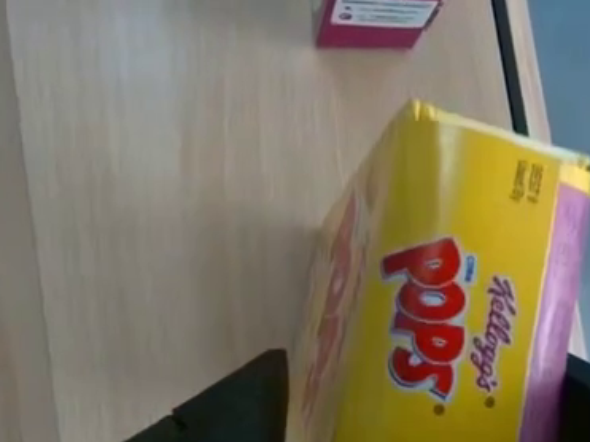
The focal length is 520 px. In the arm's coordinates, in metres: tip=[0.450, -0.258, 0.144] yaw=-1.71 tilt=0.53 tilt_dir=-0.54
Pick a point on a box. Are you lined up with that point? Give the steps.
Box: pixel (431, 350)
Going straight down, the gripper lands at: (422, 371)
Error right in the image ≈ -0.008 m
Error up in the image ≈ 0.004 m
Image right, in the arm's axes = (cos(yaw), sin(yaw)) = (cos(-1.71), sin(-1.71)) = (-0.139, -0.990)
Image up, in the arm's axes = (-sin(yaw), cos(yaw)) = (0.990, -0.139)
Move = error right × image right + error up × image up = -0.008 × (-0.139, -0.990) + 0.004 × (0.990, -0.139) = (0.005, 0.007) m
Goal = tip + move = (0.450, -0.258) + (0.005, 0.007) = (0.455, -0.251) m
Length of the move = √(0.005² + 0.007²) = 0.009 m
Lined up (within 0.02 m)? 0.009 < 0.02, so yes
